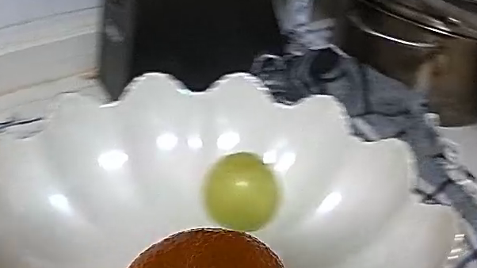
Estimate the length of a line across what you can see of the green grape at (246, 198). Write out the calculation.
True size ≈ 4.8 cm
Opposite edges: (213, 165), (268, 220)
Apparent size = √((268 - 213)² + (220 - 165)²) = 78 px
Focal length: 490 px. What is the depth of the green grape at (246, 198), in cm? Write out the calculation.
Depth = focal length × true size / apparent size = 490 × 4.8 / 78 = 30.2 cm
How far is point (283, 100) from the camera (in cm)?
41.7
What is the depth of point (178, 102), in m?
0.342
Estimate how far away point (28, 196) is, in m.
0.303
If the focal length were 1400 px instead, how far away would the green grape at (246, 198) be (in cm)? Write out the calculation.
Depth = focal length × true size / apparent size = 1400 × 4.8 / 78 = 86.2 cm
